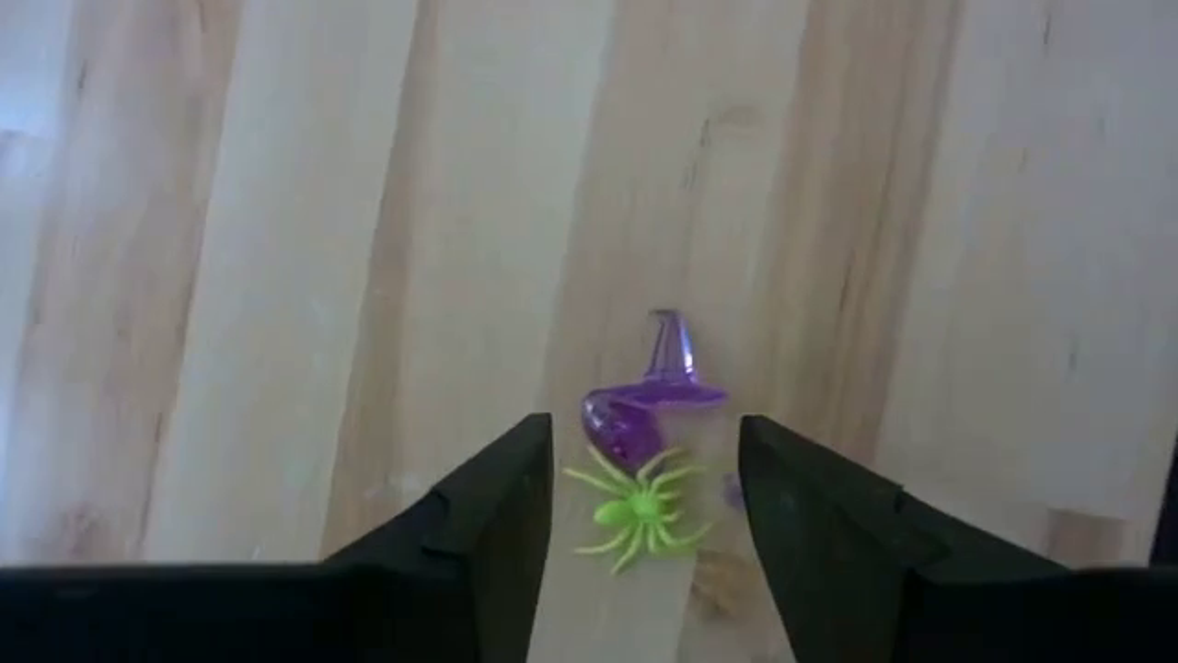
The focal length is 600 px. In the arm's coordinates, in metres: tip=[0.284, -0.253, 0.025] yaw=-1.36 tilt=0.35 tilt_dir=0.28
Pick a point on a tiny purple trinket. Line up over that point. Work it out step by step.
Tiny purple trinket: pixel (619, 407)
Where the gripper would land: (642, 419)
Error right in the picture ≈ -0.004 m
Error up in the picture ≈ 0.003 m
Picture right, in the arm's axes = (cos(yaw), sin(yaw)) = (cos(-1.36), sin(-1.36)) = (0.209, -0.978)
Picture up, in the arm's axes = (-sin(yaw), cos(yaw)) = (0.978, 0.209)
Move = error right · picture right + error up · picture up = -0.004 · (0.209, -0.978) + 0.003 · (0.978, 0.209) = (0.002, 0.005) m
New position = tip + move = (0.284, -0.253) + (0.002, 0.005) = (0.286, -0.248) m
Length of the move = √(0.002² + 0.005²) = 0.005 m
Lined up before the move (within 0.02 m)? 0.005 < 0.02, so yes
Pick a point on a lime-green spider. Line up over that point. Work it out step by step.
Lime-green spider: pixel (639, 512)
Where the gripper would land: (642, 419)
Error right in the picture ≈ 0.000 m
Error up in the picture ≈ -0.021 m
Picture right, in the arm's axes = (cos(yaw), sin(yaw)) = (cos(-1.36), sin(-1.36)) = (0.209, -0.978)
Picture up, in the arm's axes = (-sin(yaw), cos(yaw)) = (0.978, 0.209)
Move = error right · picture right + error up · picture up = 0.000 · (0.209, -0.978) + (-0.021) · (0.978, 0.209) = (-0.021, -0.004) m
New position = tip + move = (0.284, -0.253) + (-0.021, -0.004) = (0.263, -0.257) m
Length of the move = √((-0.021)² + (-0.004)²) = 0.021 m
Lined up before the move (within 0.02 m)? 0.021 ≥ 0.02, so no
